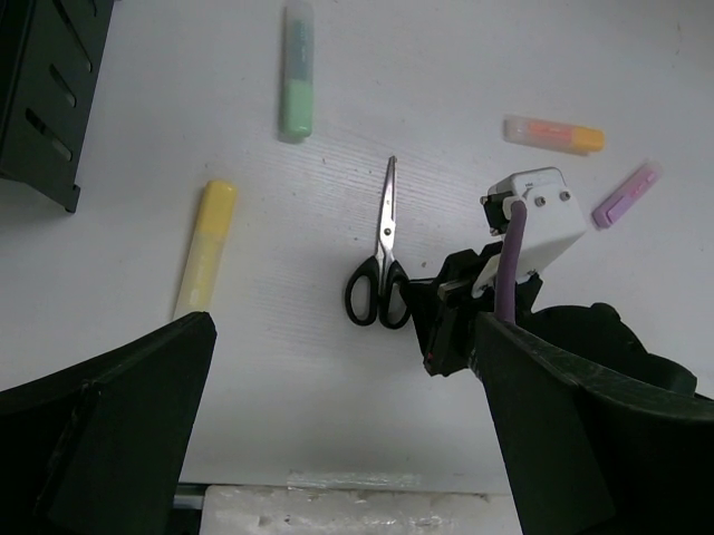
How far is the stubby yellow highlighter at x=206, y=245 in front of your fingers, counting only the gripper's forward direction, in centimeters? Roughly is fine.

14 cm

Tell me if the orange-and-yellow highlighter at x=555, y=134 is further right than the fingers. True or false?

true

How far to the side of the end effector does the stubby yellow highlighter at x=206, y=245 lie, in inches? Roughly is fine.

4 in left

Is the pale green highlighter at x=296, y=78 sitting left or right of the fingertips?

left

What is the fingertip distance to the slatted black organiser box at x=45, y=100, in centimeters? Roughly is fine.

21 cm

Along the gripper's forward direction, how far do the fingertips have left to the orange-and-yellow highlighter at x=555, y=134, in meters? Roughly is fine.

0.31 m

